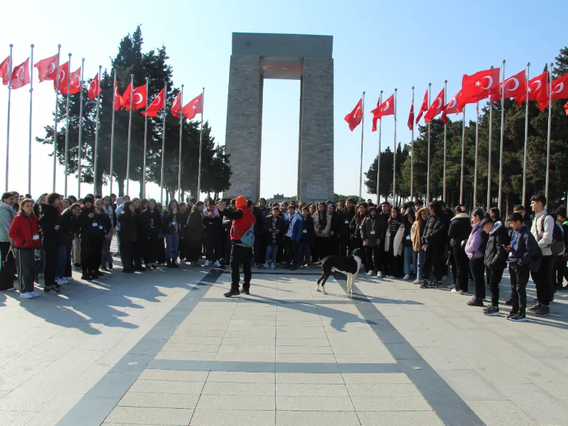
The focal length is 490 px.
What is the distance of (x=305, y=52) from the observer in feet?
113

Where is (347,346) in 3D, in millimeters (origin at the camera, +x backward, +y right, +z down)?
(-5040, 662, 1386)

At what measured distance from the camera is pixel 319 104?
111ft

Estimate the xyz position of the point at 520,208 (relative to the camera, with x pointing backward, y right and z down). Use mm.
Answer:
(-7096, 3481, -61)

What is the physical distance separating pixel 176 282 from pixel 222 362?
486cm

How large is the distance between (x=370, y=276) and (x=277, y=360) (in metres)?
6.22

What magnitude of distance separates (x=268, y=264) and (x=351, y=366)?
7268mm

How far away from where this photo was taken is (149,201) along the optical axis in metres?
10.8

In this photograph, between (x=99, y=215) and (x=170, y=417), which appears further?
(x=99, y=215)

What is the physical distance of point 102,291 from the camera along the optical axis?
811cm

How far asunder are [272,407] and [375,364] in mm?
1356

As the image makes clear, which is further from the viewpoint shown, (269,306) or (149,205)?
(149,205)

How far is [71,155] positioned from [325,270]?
3079cm

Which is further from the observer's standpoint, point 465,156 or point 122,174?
point 465,156

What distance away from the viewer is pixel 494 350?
4969 millimetres

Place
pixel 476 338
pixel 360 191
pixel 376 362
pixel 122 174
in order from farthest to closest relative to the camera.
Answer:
pixel 122 174 > pixel 360 191 > pixel 476 338 > pixel 376 362

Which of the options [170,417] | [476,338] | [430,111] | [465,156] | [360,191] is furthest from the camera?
[465,156]

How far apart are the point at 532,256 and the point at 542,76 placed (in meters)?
12.6

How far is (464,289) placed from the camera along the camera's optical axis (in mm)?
8342

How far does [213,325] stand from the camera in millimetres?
5849

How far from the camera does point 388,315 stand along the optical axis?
6540 millimetres

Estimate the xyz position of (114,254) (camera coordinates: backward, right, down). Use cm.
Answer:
(-1329, -461, 112)

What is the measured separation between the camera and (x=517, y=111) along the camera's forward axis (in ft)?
119
